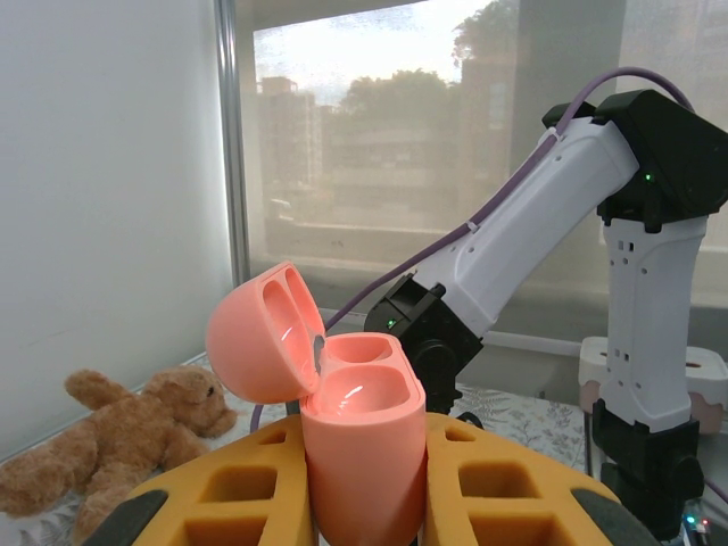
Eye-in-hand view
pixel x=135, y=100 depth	78.0 centimeters
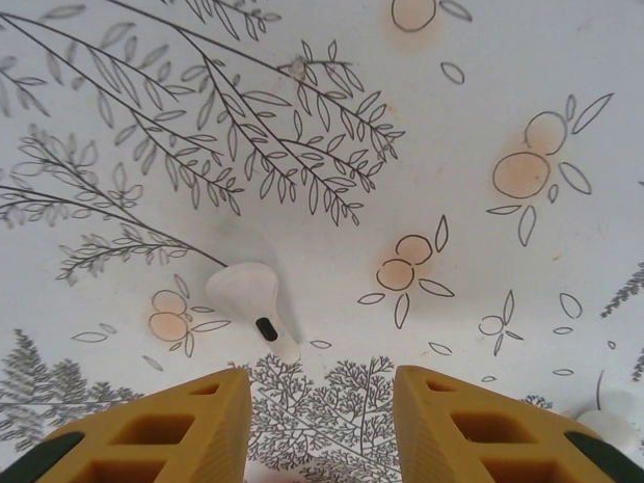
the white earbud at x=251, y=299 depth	10.6 centimeters
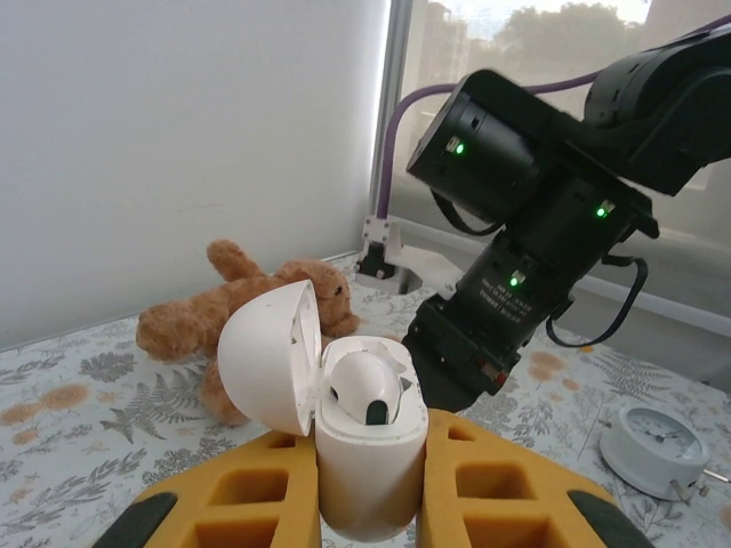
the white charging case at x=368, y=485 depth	7.5 centimeters
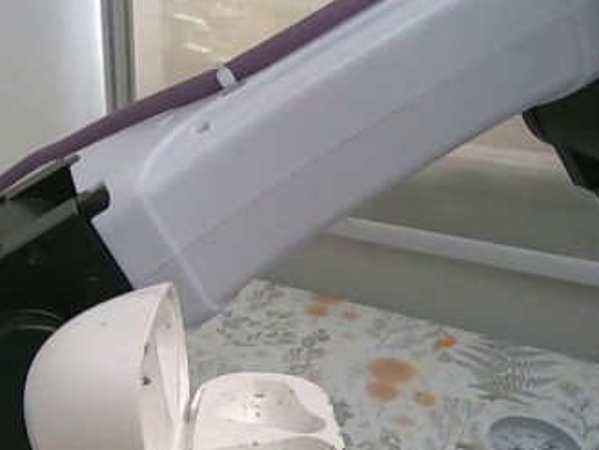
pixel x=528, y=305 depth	86.9 centimeters
